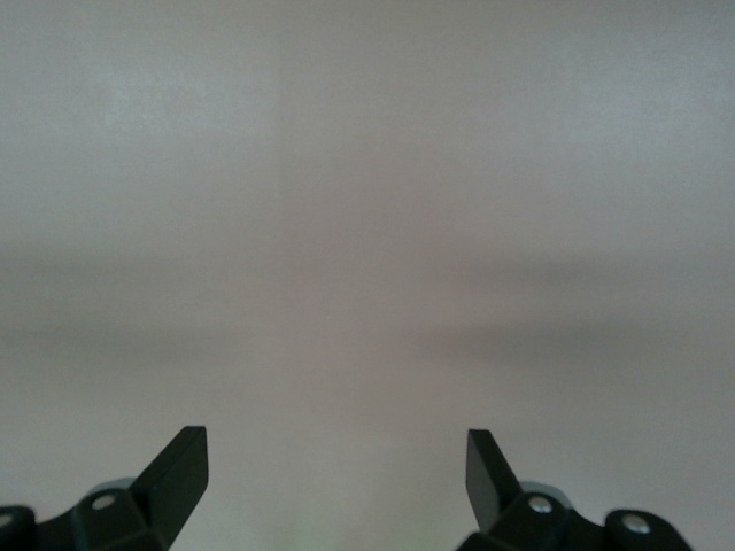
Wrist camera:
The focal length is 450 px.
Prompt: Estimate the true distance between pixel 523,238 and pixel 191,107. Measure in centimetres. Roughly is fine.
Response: approximately 38 centimetres

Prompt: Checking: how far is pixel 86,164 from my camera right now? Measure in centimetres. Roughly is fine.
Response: approximately 47 centimetres

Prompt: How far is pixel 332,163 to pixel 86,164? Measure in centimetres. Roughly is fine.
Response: approximately 26 centimetres

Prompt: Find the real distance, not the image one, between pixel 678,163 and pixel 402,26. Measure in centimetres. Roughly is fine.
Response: approximately 33 centimetres

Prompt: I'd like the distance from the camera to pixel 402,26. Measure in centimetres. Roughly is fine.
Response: approximately 45 centimetres

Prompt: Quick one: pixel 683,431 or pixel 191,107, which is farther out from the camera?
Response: pixel 683,431

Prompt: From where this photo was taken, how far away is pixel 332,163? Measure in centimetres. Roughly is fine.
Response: approximately 48 centimetres

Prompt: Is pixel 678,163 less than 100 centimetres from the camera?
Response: yes

